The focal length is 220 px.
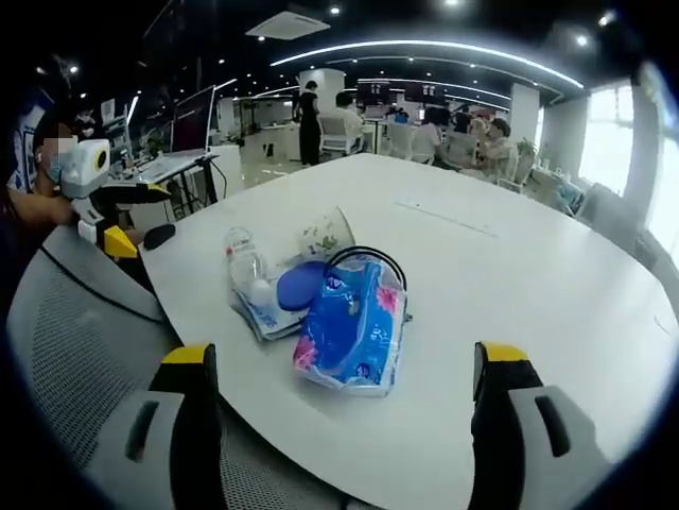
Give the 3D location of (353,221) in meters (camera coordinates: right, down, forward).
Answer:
(0.023, -0.066, 0.503)

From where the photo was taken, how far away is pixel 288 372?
215mm

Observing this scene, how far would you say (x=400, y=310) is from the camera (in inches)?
9.63

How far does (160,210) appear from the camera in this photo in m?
1.39

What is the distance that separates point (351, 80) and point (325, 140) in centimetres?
281.0

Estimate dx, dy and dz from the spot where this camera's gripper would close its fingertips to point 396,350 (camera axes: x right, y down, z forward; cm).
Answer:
(4.3, 4.8, 8.5)

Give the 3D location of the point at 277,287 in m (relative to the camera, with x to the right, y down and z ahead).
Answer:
(-0.095, 0.053, 0.310)

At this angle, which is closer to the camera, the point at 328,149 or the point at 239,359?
the point at 239,359

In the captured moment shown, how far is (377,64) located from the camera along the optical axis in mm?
3755

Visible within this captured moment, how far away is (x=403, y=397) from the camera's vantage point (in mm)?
191

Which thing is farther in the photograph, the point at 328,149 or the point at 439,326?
the point at 328,149

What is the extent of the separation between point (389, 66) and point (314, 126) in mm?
2677

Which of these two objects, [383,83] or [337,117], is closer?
[337,117]

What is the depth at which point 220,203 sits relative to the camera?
1.976ft

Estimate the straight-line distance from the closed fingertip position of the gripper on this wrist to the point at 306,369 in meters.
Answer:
0.10

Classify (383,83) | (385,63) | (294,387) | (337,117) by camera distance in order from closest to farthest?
(294,387), (337,117), (383,83), (385,63)

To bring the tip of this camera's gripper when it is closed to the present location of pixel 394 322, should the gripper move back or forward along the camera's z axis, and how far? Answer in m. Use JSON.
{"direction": "forward", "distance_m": 0.101}

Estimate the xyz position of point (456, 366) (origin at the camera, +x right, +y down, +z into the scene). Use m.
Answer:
(0.135, 0.138, 0.217)

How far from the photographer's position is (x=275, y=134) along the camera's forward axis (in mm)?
4153

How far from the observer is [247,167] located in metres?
3.86

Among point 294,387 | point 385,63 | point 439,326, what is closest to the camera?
point 294,387

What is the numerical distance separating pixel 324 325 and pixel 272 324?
0.233 ft

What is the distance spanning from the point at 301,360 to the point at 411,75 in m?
5.46

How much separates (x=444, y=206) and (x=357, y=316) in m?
0.51

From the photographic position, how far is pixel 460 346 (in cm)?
23.9

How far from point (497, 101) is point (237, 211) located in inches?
220.06

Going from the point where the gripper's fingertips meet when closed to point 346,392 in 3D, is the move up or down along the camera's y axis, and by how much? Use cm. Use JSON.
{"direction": "down", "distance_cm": 9.1}
